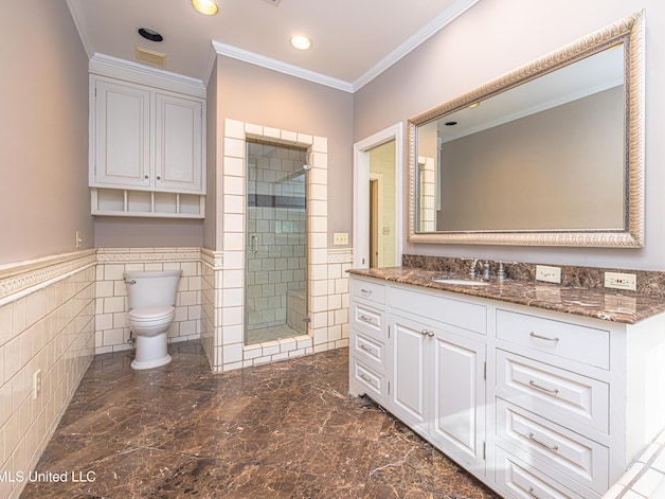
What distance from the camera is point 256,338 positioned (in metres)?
2.78

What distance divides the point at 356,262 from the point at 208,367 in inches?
64.0

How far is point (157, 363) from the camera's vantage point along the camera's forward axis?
2.61m

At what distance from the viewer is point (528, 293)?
1.27 metres

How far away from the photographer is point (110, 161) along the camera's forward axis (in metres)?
2.72

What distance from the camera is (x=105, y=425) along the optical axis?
1.78 metres

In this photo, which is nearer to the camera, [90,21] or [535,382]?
[535,382]

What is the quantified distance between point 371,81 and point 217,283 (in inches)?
89.0

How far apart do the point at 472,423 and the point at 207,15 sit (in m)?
2.90

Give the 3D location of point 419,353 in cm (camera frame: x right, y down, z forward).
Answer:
(46, 54, 161)

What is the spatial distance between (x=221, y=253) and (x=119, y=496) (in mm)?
1582

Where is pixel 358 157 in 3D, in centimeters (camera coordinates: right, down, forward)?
(25, -90, 301)

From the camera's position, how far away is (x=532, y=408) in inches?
44.6

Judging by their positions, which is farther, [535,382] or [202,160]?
[202,160]

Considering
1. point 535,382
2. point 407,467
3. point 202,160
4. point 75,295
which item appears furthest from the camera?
point 202,160

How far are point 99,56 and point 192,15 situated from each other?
3.70 ft

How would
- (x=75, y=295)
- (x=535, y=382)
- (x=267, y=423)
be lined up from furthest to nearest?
(x=75, y=295), (x=267, y=423), (x=535, y=382)

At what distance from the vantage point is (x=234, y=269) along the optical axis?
258cm

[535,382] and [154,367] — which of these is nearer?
[535,382]

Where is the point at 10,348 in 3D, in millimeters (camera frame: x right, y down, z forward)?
(-1255, 384, 1208)

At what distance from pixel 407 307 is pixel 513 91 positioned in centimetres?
135

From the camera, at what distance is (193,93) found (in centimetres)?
301

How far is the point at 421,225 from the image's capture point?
232 cm
